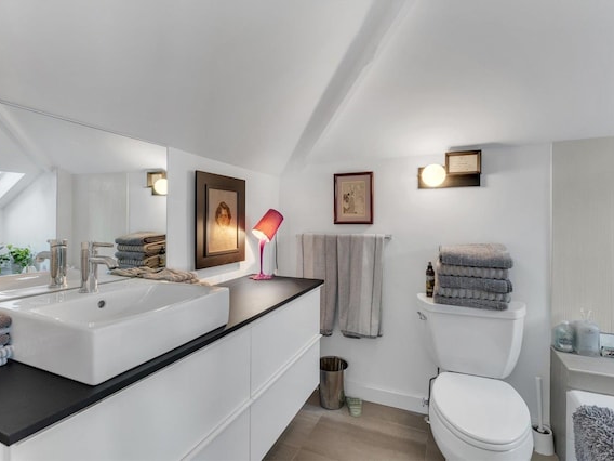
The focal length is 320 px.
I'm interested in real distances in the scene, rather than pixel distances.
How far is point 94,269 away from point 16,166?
404 mm

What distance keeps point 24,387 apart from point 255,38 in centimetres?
120

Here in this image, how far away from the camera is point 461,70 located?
1451 mm

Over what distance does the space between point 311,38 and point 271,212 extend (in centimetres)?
105

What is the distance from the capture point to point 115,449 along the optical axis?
2.44ft

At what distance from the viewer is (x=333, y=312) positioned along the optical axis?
2.28 m

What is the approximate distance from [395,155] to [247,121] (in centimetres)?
101

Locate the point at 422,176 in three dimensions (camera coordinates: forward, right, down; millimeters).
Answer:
(2052, 737, -343)

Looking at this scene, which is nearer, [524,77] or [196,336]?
[196,336]

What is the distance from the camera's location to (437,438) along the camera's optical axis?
141 cm

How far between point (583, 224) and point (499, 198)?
43 centimetres

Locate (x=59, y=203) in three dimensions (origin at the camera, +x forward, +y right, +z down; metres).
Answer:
(1.17, -0.88, -0.09)

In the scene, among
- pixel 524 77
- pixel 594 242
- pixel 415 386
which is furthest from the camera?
pixel 415 386

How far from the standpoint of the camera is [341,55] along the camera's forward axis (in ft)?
4.64

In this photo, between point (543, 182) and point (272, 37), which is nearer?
point (272, 37)

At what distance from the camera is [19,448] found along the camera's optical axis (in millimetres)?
566

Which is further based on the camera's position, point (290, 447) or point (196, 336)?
point (290, 447)

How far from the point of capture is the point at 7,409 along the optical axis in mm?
615

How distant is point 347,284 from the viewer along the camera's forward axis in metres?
2.24

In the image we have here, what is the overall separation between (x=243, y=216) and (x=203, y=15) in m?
1.20

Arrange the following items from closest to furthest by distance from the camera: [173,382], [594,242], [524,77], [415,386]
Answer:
[173,382], [524,77], [594,242], [415,386]

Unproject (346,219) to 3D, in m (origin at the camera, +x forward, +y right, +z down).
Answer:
(2.29, 0.28, -0.08)

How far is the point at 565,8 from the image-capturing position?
1136 millimetres
